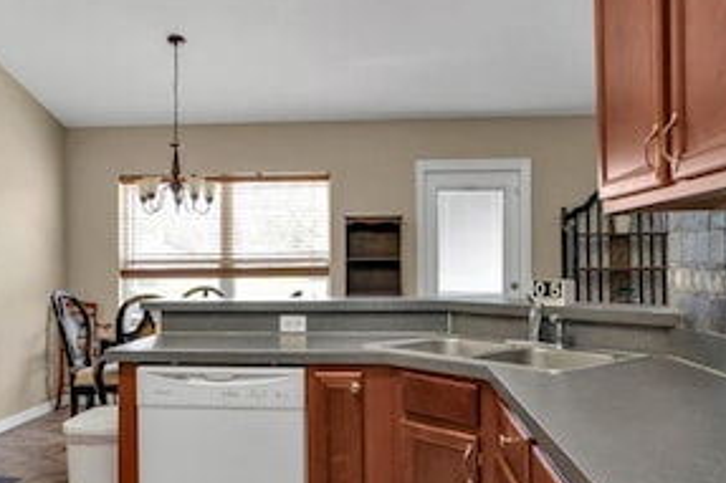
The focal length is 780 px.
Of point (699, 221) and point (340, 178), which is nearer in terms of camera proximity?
point (699, 221)

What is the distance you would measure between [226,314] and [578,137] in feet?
15.0

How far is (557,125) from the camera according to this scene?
699 cm

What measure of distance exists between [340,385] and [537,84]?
4.24 metres

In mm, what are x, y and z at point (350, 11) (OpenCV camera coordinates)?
(-100, -1456, 4938)

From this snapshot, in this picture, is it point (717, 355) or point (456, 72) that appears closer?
point (717, 355)

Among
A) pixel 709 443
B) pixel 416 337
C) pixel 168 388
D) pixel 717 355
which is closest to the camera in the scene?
pixel 709 443

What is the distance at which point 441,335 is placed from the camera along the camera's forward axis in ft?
10.5

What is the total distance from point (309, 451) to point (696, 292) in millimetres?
1271

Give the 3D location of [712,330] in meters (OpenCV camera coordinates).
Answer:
(0.92, 0.24, 2.21)

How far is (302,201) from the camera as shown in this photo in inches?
274

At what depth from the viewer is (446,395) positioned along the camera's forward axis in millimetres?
2386

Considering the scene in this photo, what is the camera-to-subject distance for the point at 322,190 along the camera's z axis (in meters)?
6.97

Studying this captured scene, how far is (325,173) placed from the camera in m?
6.93

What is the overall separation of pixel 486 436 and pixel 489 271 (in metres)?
4.78

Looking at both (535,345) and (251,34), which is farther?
(251,34)

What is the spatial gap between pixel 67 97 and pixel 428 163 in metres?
3.14

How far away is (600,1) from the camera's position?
221cm

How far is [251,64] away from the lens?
5.64 m

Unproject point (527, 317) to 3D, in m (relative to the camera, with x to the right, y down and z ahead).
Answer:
(0.58, 0.27, 2.90)

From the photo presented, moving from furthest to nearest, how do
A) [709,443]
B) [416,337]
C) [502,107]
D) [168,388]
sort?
[502,107] → [416,337] → [168,388] → [709,443]

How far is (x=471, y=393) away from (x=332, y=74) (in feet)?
13.2

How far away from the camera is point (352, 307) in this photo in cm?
324
